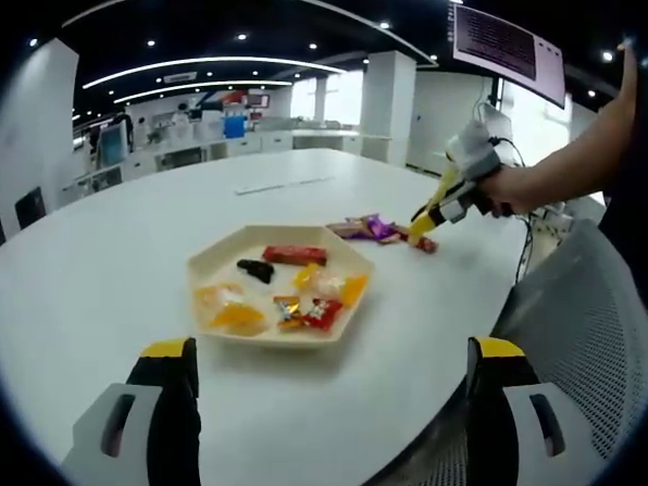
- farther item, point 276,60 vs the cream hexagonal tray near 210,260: Point 276,60
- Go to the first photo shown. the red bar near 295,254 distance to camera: 29.3 centimetres
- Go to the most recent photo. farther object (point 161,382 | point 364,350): Point 364,350
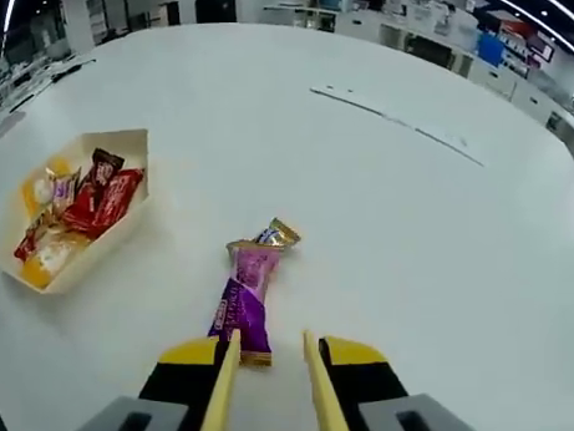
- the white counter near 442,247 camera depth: 20.3 centimetres
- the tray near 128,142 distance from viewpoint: 25.0 centimetres
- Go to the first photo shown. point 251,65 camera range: 457.1 centimetres
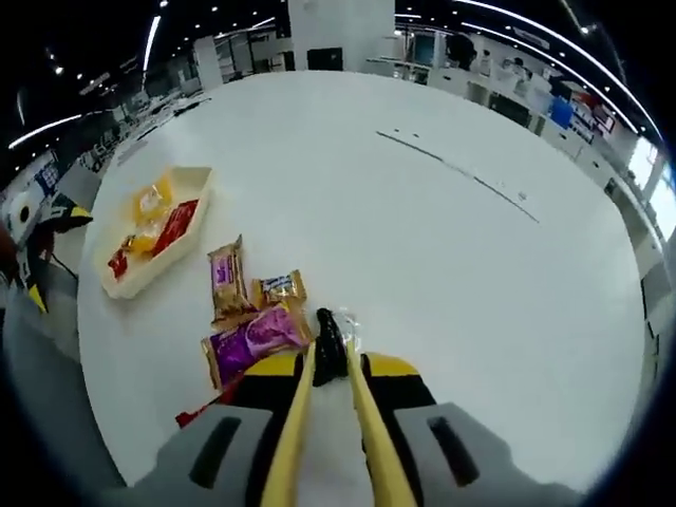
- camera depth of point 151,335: 14.7 centimetres
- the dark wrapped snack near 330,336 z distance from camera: 13.9 centimetres
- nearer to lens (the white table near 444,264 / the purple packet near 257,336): The purple packet
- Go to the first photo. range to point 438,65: 337.8 centimetres
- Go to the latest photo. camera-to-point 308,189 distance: 24.6 centimetres
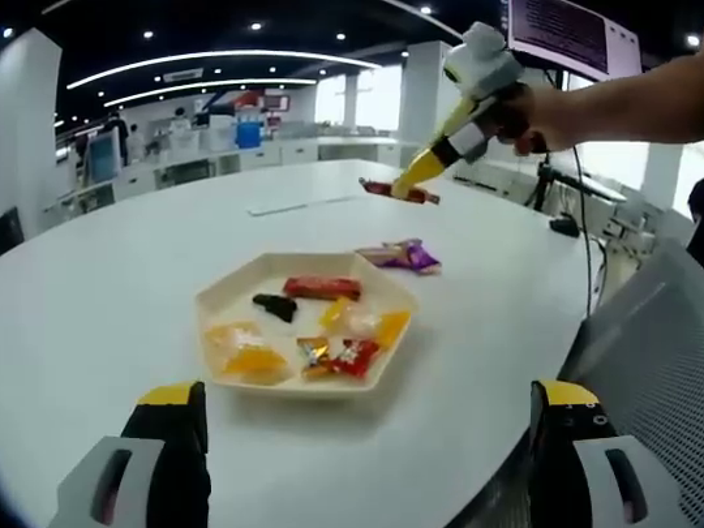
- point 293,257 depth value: 33.1 centimetres
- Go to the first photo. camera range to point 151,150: 172.8 centimetres
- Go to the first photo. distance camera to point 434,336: 20.5 centimetres
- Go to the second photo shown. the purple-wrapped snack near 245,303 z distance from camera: 14.8 centimetres
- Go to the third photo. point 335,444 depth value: 10.5 centimetres
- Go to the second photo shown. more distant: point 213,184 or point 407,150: Point 407,150
